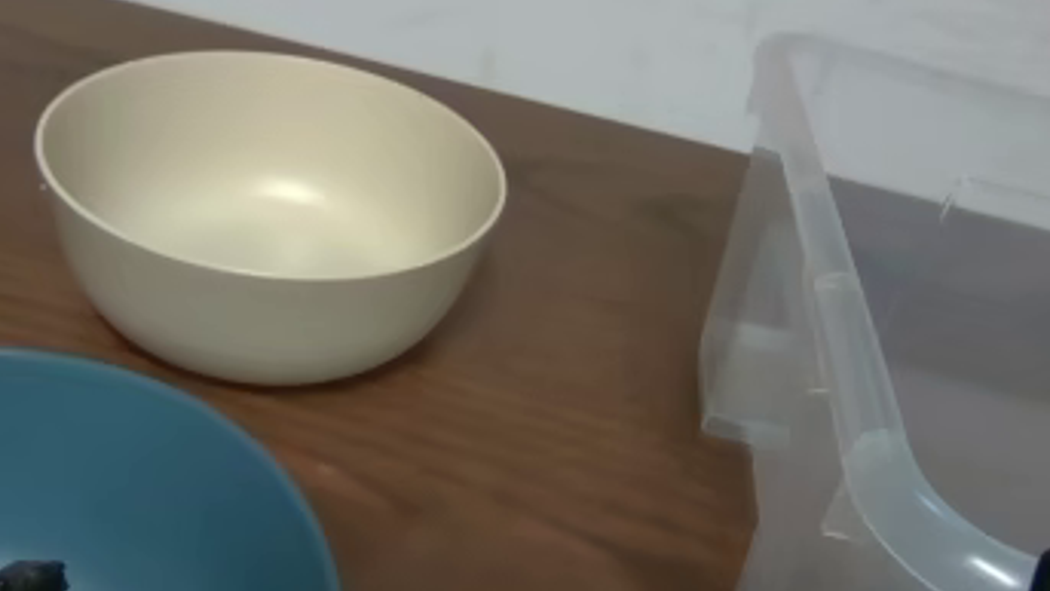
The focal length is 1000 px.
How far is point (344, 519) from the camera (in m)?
0.315
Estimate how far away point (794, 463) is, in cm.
23.6
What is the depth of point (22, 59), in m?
0.525
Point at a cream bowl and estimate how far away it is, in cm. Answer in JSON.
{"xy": [280, 194], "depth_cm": 44.7}
